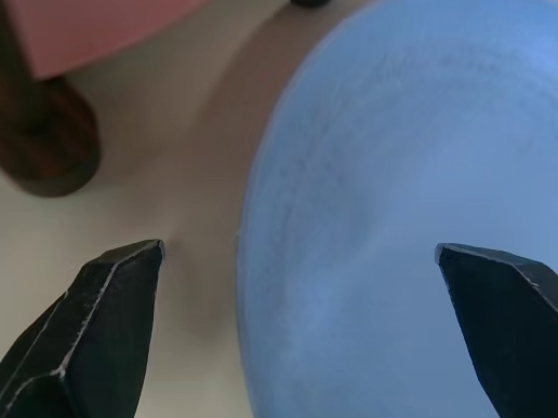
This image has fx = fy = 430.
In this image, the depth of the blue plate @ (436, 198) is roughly 5.6 in.
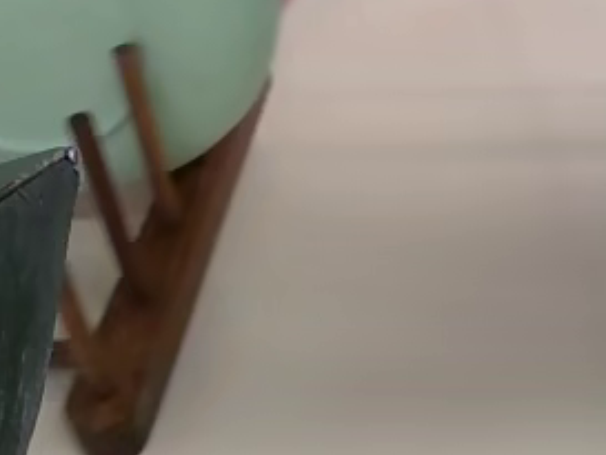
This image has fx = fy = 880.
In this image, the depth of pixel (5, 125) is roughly 13.1 in.
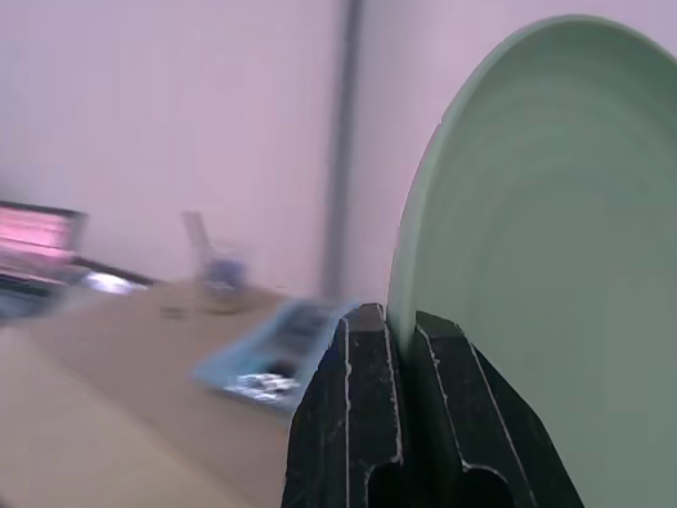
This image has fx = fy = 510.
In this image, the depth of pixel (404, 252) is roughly 3.4 in.
